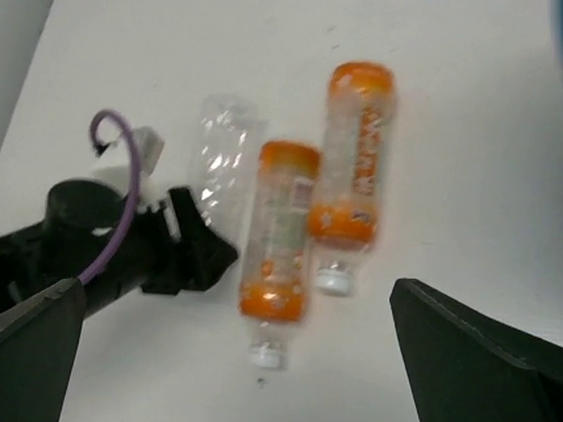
Question: From the tips of the fingers, how far forward along the approach axis is the orange bottle at <272, 291>?
A: 11.6 cm
B: 26.2 cm
C: 17.4 cm
D: 39.5 cm
Answer: C: 17.4 cm

Question: Is the orange bottle at <272, 291> on the gripper's right or left side?
A: left
B: right
Answer: B: right

Question: From the fingertips, how far forward (along the gripper axis) is the white cap at <332, 280>?
A: 17.7 cm
B: 27.8 cm
C: 11.2 cm
Answer: A: 17.7 cm

Question: Horizontal alignment with the white cap at <332, 280> requires moving which way, left or right?
A: right
B: left
Answer: A: right

